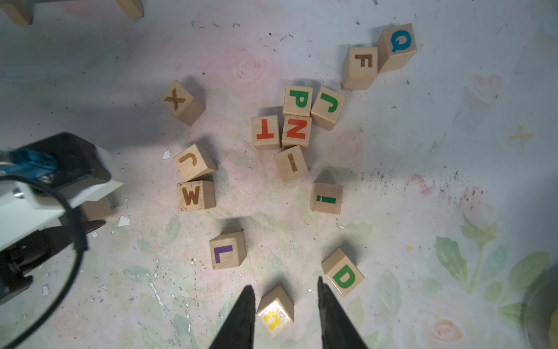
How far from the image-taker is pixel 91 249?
25.0 cm

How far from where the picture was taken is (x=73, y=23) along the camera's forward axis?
0.873 feet

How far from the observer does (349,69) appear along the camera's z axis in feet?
0.690

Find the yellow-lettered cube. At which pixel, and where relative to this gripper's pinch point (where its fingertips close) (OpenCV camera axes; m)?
[275, 311], offset (-0.007, 0.078, 0.110)

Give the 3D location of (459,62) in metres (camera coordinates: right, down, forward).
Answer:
(0.213, -0.131, 0.235)

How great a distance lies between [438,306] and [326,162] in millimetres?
199

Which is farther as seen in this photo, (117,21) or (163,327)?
(117,21)

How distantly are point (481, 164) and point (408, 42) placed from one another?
15.6 cm

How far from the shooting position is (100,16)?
0.866 ft

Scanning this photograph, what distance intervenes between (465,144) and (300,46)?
0.740 ft

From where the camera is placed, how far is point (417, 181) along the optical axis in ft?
0.757

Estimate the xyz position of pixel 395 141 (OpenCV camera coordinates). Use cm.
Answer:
(13.6, -4.2, 23.4)

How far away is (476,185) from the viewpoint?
0.227 meters

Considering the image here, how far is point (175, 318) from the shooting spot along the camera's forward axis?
0.240 m

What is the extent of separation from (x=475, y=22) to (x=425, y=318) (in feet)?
1.093

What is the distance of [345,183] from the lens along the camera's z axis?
235mm
